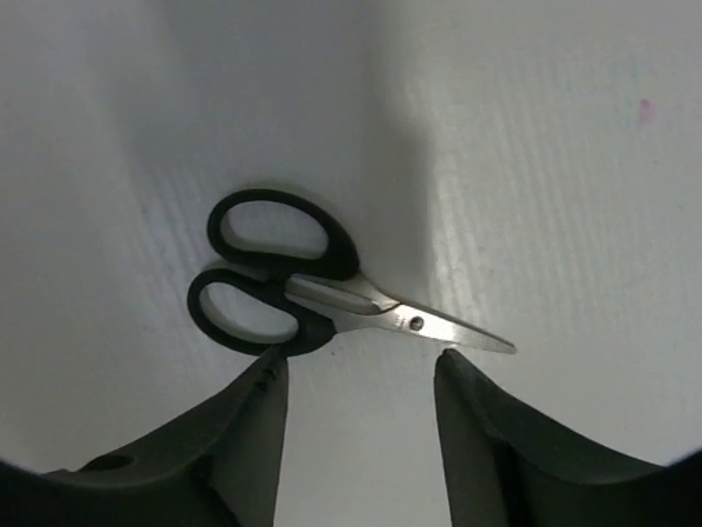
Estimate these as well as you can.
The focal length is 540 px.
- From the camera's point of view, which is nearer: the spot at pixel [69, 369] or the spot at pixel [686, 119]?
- The spot at pixel [686, 119]
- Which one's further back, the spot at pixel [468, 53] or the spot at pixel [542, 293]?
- The spot at pixel [542, 293]
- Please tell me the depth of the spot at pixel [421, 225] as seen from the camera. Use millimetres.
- 181 millimetres
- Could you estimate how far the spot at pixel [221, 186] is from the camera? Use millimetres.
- 176 millimetres
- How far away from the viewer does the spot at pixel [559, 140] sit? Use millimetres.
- 172 millimetres
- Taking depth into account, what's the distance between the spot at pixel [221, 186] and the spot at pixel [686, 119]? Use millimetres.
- 151 millimetres
